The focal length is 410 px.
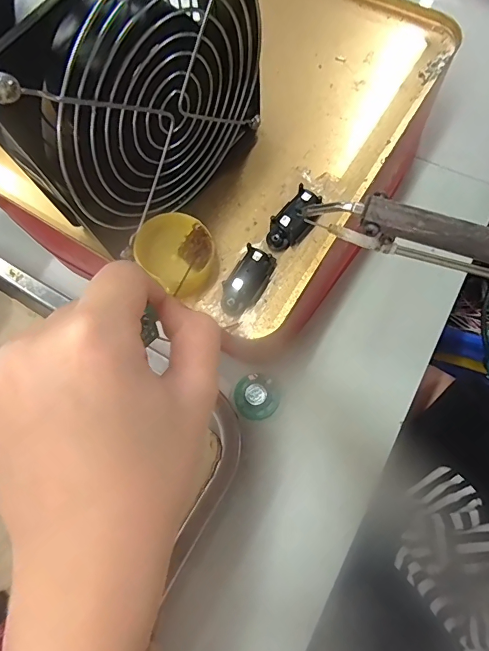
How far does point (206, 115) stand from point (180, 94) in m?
0.03

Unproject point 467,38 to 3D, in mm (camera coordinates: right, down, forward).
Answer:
(177, -228, 325)

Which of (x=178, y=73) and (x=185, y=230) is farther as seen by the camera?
(x=185, y=230)

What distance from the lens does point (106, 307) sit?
0.420 ft

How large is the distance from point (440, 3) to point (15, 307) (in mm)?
415

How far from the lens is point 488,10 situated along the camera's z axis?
1.084 ft

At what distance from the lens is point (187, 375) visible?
0.15 metres

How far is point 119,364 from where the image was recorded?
121 mm

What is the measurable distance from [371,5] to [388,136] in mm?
101

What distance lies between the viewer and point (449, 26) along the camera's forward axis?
0.25 m

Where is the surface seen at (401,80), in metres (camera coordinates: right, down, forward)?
(0.093, -0.146, 0.244)

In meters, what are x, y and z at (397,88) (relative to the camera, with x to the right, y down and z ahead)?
(0.091, -0.141, 0.243)

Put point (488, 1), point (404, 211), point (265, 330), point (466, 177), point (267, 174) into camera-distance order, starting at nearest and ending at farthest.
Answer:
1. point (404, 211)
2. point (265, 330)
3. point (267, 174)
4. point (466, 177)
5. point (488, 1)

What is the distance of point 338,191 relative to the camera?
22.6cm

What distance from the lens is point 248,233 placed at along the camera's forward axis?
22.5cm

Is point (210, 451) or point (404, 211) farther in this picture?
point (210, 451)

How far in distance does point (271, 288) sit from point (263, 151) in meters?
0.09

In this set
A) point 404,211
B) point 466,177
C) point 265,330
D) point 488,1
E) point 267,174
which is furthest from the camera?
point 488,1

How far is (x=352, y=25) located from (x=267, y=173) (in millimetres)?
119

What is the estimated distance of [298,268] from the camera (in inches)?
8.55

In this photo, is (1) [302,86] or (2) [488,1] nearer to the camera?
(1) [302,86]

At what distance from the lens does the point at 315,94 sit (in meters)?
0.25
